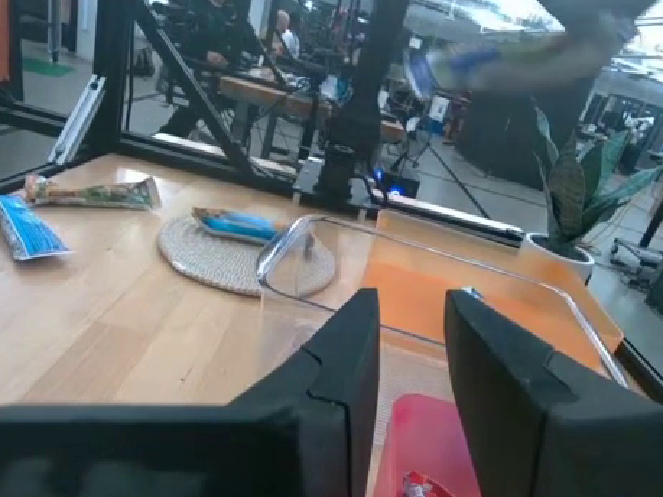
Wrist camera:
> Estimate the camera's range to pixel (565,120).
178.1 inches
> What's the z-distance of pixel (370,119) from the camera?
26.5 inches
> Could you estimate how far pixel (182,354) is from the camera?
13.6 inches
